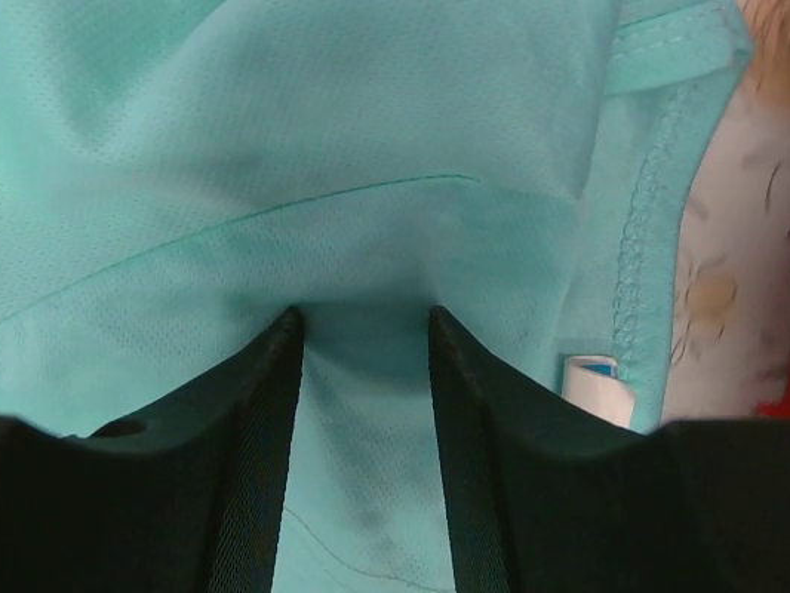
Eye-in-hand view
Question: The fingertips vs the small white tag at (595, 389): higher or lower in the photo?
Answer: higher

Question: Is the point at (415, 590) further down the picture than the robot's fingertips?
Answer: yes

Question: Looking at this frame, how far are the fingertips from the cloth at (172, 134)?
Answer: 6.4 cm

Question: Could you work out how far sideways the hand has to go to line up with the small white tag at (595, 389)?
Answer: 6.1 cm to the right

